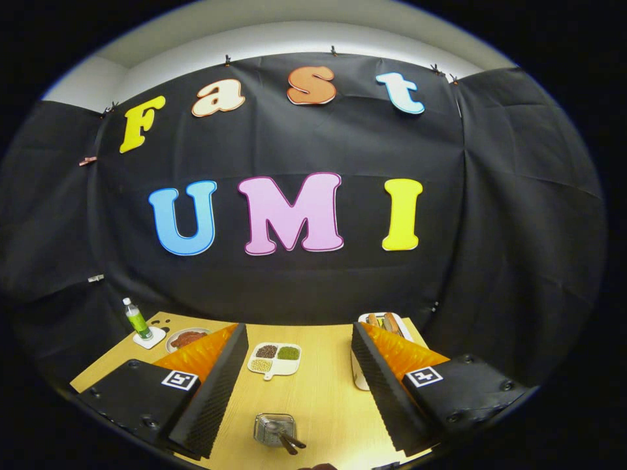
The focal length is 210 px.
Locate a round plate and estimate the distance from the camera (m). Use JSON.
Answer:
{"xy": [186, 337], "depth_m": 0.608}

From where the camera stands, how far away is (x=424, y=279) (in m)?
0.862

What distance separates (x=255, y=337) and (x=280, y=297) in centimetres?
21.6

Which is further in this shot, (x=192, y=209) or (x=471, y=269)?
(x=471, y=269)

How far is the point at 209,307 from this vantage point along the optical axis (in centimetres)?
82.7

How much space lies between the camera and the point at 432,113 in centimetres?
73.5

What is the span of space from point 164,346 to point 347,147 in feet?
3.710

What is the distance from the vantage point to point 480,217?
790 millimetres

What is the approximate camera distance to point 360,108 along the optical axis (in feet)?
2.382

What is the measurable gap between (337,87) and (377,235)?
75.5 cm

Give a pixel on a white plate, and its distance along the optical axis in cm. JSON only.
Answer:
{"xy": [359, 380], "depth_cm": 39.8}

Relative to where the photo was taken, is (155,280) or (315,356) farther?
(155,280)

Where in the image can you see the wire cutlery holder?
[273,429]

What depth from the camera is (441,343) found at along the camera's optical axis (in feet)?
2.943

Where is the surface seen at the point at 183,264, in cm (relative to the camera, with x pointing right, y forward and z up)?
(-55.6, 78.9, -13.8)

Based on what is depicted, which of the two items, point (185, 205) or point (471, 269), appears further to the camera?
point (471, 269)

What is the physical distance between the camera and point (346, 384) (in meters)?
0.429

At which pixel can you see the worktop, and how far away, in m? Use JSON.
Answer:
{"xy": [329, 398], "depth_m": 0.380}

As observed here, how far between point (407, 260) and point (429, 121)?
741 mm

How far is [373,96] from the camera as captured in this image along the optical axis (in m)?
0.717

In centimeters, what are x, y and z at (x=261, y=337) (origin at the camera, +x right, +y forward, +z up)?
(-19.0, 69.9, -43.8)

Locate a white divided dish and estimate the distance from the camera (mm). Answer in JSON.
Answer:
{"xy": [274, 359], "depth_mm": 549}

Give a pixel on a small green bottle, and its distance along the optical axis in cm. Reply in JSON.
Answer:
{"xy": [137, 320], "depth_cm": 54.9}
